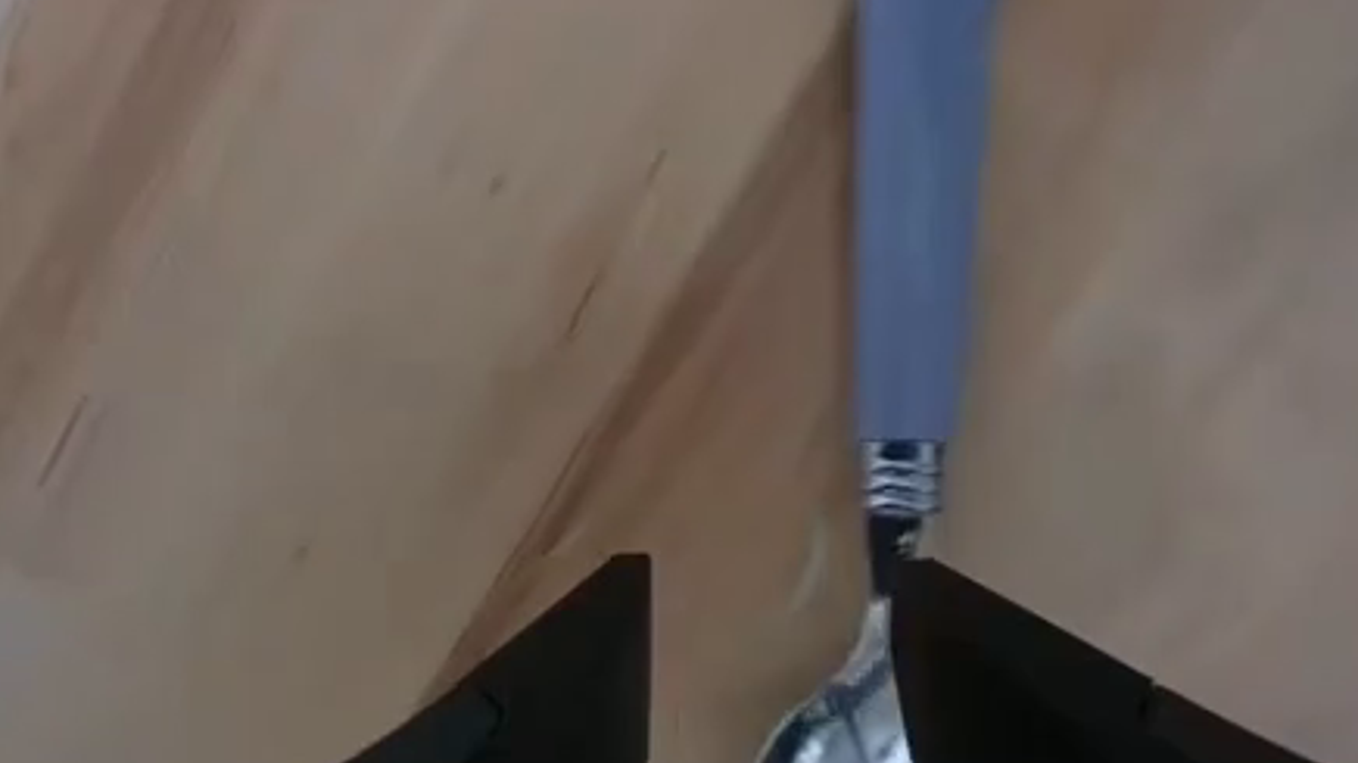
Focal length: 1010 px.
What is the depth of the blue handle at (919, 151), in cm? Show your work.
Real span ≈ 1.5 cm
Edge pixels: (857, 149), (981, 154)
Apparent span = √((981 - 857)² + (154 - 149)²) = 124 px
Distance from the camera = focal length × real span / apparent span = 1010 × 1.5 / 124 = 12.2 cm
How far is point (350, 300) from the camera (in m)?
0.134
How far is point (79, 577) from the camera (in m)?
0.133
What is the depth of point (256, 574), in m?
0.135
